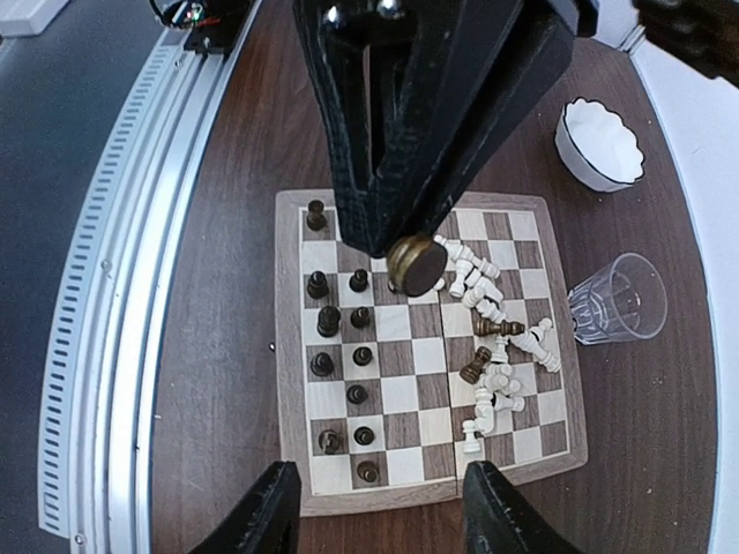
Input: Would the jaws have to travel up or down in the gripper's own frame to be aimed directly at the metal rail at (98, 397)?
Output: down
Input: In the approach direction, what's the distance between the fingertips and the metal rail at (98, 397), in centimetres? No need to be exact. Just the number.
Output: 15
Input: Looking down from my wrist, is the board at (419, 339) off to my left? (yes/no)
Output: no
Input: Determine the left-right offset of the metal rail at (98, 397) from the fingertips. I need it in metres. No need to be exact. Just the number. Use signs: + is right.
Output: -0.26
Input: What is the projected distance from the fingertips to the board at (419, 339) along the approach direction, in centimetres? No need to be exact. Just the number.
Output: 22
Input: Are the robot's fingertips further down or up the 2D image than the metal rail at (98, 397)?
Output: down
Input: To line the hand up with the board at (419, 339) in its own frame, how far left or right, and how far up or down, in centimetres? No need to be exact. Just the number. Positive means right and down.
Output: (4, 10)
